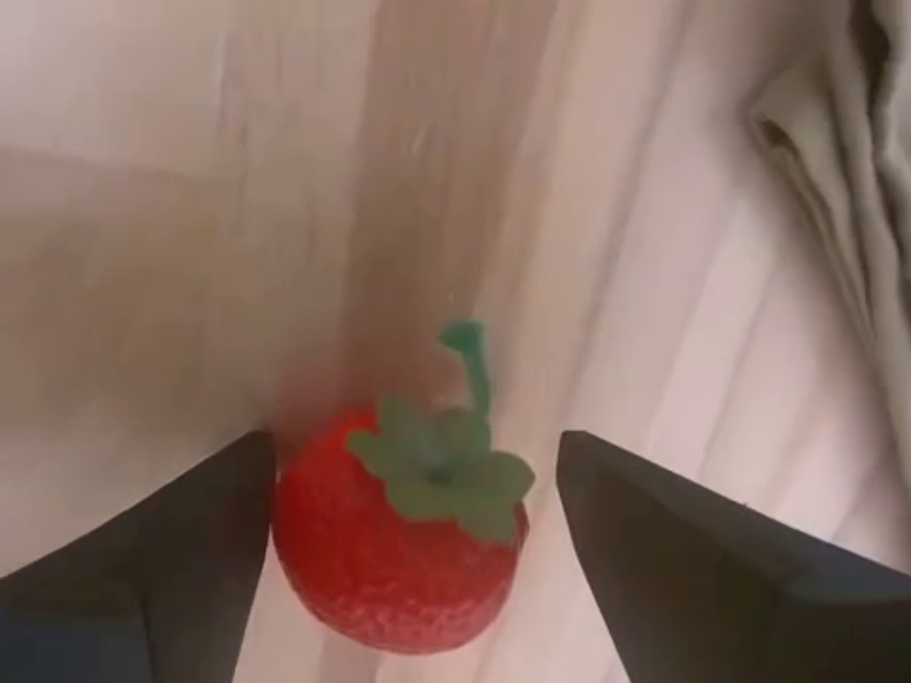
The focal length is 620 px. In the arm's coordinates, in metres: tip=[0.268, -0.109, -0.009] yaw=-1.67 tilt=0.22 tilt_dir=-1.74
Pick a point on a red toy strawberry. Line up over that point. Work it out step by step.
Red toy strawberry: at (399, 532)
Spot straight below the gripper: (426, 450)
Error right in the picture ≈ -0.011 m
Error up in the picture ≈ -0.001 m
Picture right, in the arm's axes = (cos(yaw), sin(yaw)) = (cos(-1.67), sin(-1.67)) = (-0.099, -0.995)
Picture up, in the arm's axes = (-sin(yaw), cos(yaw)) = (0.995, -0.099)
Move = error right × picture right + error up × picture up = -0.011 × (-0.099, -0.995) + (-0.001) × (0.995, -0.099) = (0.000, 0.011) m
New position = tip + move = (0.268, -0.109) + (0.000, 0.011) = (0.268, -0.098) m
Distance to move = √(0.000² + 0.011²) = 0.011 m
Lined up already (within 0.02 m)? 0.011 < 0.02, so yes
